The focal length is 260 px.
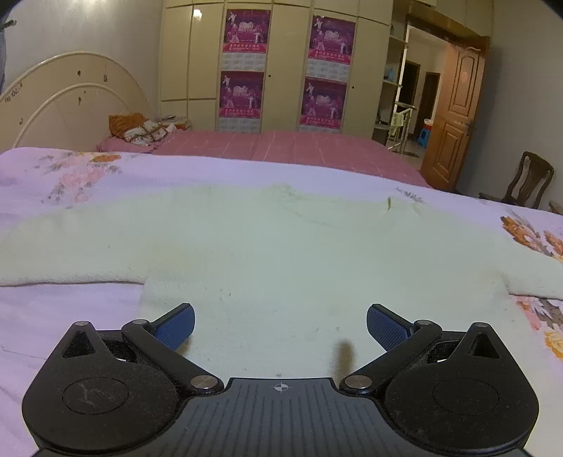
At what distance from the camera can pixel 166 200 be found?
276mm

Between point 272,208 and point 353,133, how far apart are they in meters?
2.37

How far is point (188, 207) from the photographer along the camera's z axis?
0.27 meters

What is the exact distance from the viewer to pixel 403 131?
12.903 ft

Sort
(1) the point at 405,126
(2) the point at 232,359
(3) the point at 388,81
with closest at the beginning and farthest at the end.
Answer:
1. (2) the point at 232,359
2. (3) the point at 388,81
3. (1) the point at 405,126

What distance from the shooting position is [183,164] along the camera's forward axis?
355 mm

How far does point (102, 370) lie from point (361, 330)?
6.61 inches

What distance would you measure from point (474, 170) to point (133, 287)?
322.3 centimetres

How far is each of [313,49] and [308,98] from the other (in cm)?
46.9

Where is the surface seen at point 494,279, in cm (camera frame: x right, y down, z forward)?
(25.4, 4.0, 24.0)

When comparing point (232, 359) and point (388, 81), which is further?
point (388, 81)

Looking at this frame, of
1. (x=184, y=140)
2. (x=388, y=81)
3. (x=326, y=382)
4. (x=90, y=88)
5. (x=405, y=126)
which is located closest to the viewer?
(x=326, y=382)

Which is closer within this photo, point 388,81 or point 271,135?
point 271,135

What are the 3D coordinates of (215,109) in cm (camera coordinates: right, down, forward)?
(-58.8, -121.3, 208.8)

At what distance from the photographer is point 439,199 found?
0.39 metres

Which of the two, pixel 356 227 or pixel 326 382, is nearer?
pixel 326 382

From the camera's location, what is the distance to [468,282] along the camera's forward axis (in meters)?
0.23

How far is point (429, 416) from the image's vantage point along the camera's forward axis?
0.05 m

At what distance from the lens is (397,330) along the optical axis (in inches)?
4.22

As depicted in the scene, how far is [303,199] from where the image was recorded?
0.32 metres

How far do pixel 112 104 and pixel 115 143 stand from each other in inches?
12.37

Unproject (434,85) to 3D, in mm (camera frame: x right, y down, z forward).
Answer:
(3277, -3445, 4202)

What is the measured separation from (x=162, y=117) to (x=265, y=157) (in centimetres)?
144.5
